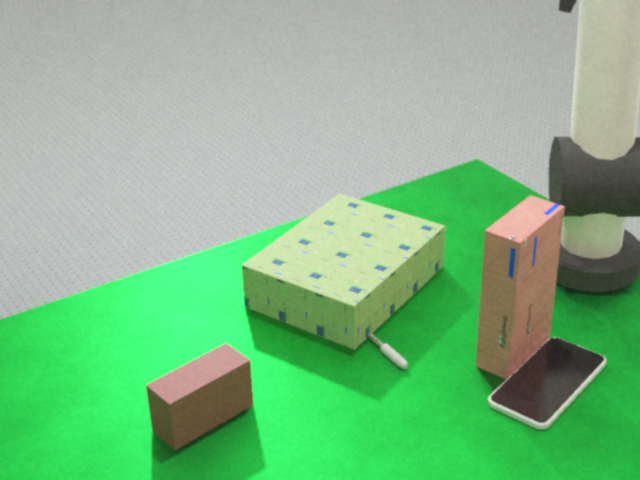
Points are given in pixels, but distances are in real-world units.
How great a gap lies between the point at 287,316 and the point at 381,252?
13.8cm

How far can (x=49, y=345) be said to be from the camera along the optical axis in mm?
1223

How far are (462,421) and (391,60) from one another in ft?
10.021

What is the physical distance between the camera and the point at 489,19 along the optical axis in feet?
14.407

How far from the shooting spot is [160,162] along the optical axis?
3.309m

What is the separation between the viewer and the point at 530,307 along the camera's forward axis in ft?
3.720

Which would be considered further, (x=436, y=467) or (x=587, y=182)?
(x=587, y=182)

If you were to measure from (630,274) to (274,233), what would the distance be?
1.545 feet

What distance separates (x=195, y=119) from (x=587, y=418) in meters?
2.659

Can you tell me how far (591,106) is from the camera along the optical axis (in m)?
1.219

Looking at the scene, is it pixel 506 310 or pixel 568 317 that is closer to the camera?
pixel 506 310

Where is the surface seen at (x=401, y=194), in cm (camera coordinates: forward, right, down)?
(152.0, 11.9, -6.6)

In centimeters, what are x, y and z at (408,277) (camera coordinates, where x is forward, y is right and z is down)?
(127.0, 10.8, 4.6)

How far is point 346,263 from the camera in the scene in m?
1.248

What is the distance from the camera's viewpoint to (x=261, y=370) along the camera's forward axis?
117.4 cm

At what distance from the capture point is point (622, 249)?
1.311 m

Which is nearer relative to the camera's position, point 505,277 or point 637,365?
point 505,277
